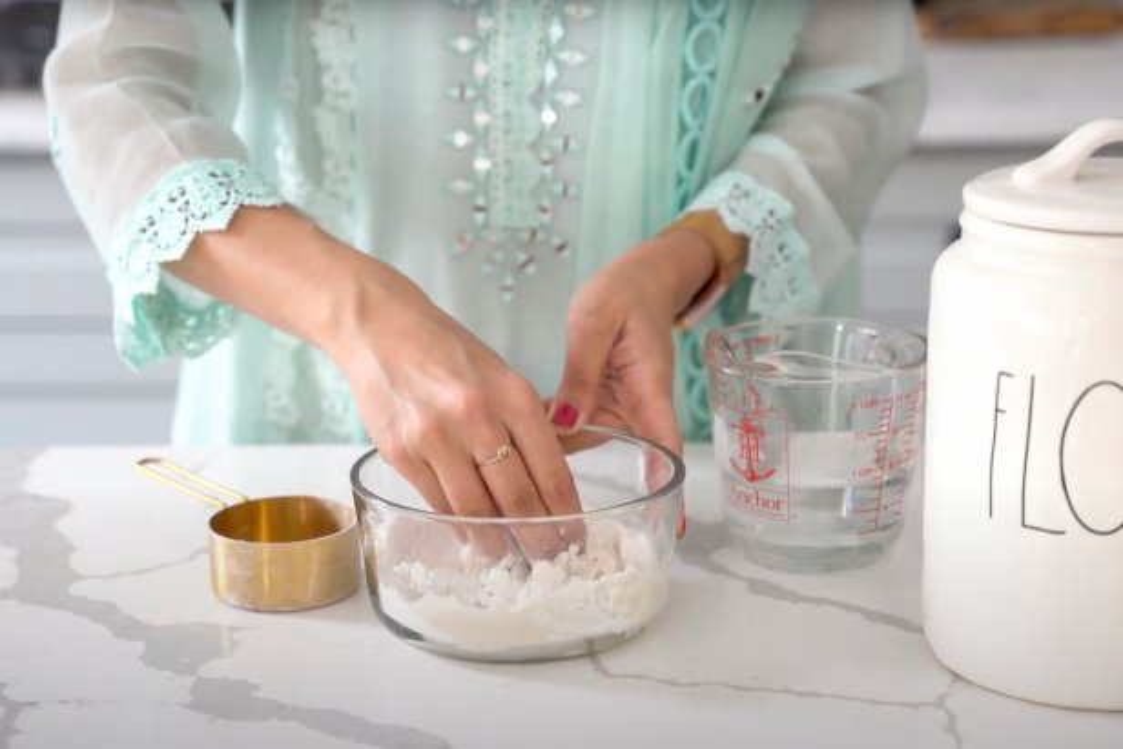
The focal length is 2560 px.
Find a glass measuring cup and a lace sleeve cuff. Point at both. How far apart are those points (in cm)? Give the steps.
Glass measuring cup: pixel (815, 436), depth ≈ 120.2 cm
Lace sleeve cuff: pixel (168, 239), depth ≈ 129.9 cm
Difference across the image ≈ 33.3 cm
Depth difference = 129.9 − 120.2 = 9.7 cm
Total distance = √(difference across the image² + depth difference²) = √(33.3² + 9.7²) = 34.7 cm
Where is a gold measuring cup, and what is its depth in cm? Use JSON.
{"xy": [272, 545], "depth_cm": 115.7}
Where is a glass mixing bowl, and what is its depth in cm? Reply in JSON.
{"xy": [518, 580], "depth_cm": 111.7}
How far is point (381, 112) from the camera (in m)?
1.500
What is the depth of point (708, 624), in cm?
115.8
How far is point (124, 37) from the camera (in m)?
1.392
